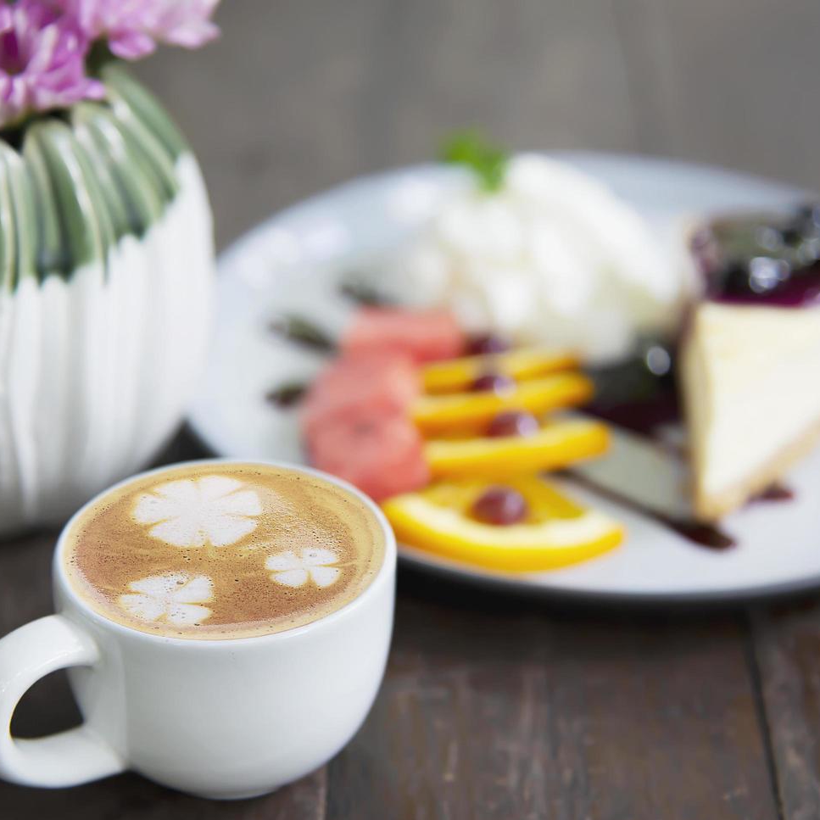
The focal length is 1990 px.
Measure longest side of the orange slice seen at column 503, row 543.
6.9 cm.

farther from camera: the watermelon slice seen at column 404, row 333 or the white coffee cup seen at column 183, row 694?
The watermelon slice.

Does the cheesecake slice seen at column 797, row 341 or the orange slice seen at column 503, row 543 sit farther from the camera?
The cheesecake slice.

Checking: how far is the coffee seen at column 223, row 550 from my camera right now?
48.3 cm.

